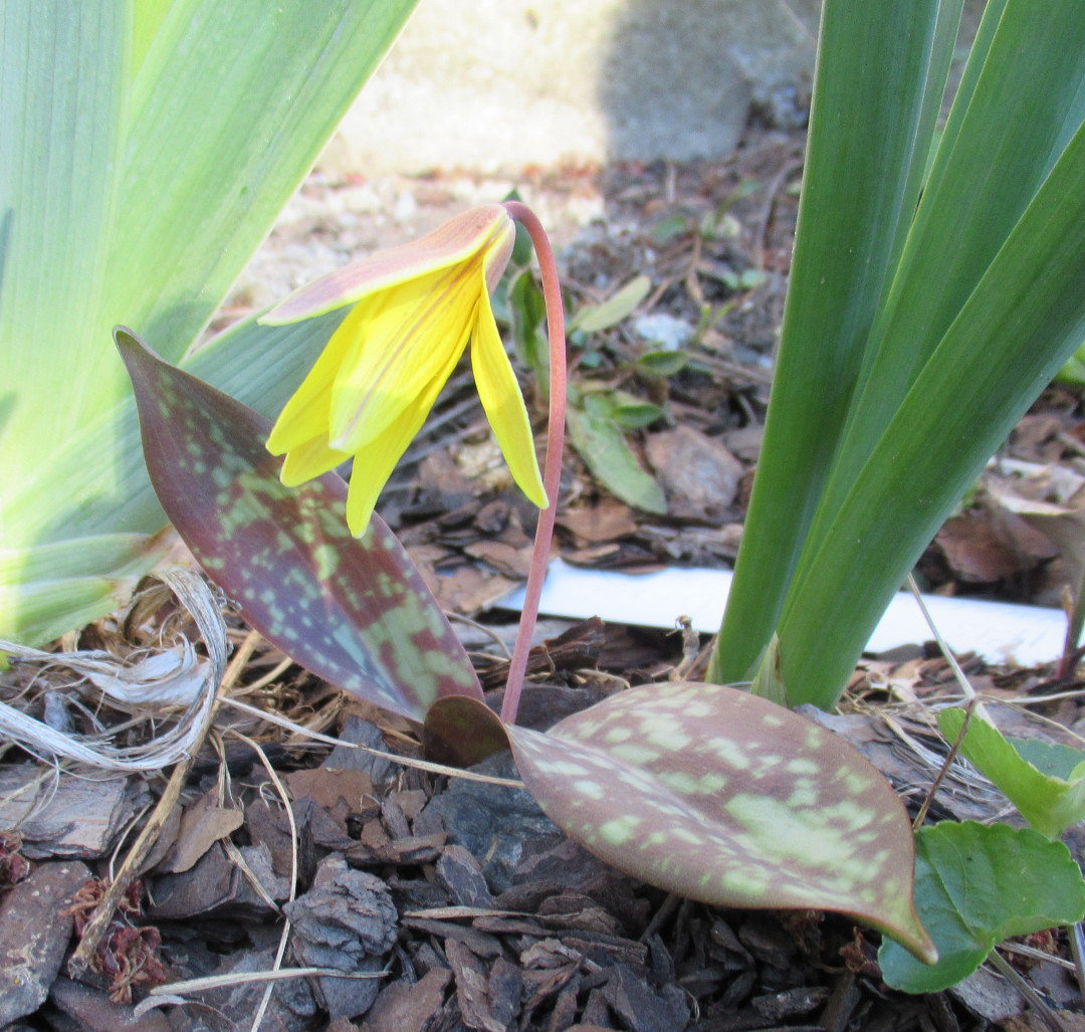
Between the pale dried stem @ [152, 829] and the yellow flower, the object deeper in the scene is the pale dried stem.
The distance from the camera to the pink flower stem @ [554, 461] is 252 millimeters.
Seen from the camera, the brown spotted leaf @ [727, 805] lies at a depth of 223 millimeters.
